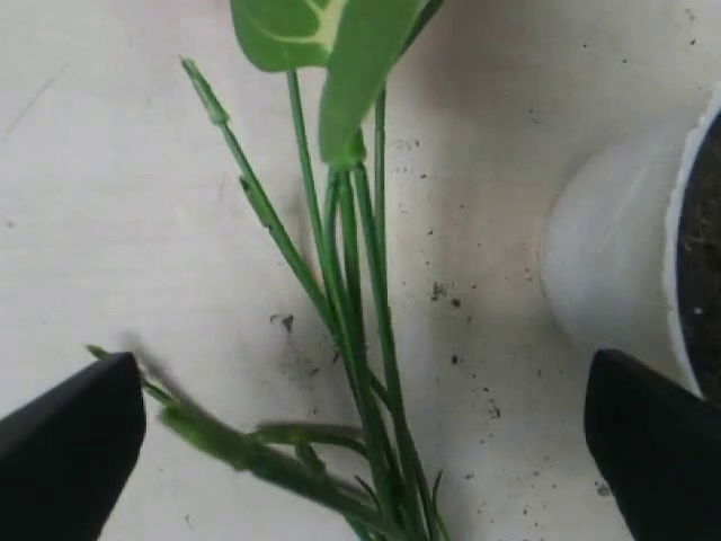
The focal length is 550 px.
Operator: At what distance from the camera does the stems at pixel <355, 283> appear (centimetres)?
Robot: 17.7 cm
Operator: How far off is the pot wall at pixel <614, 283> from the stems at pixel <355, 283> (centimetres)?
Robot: 7.5 cm
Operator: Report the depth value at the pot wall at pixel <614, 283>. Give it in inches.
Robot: 5.9 in
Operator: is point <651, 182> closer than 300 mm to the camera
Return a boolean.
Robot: true
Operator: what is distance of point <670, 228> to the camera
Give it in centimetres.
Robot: 12.2 cm
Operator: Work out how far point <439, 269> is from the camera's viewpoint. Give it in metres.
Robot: 0.195 m
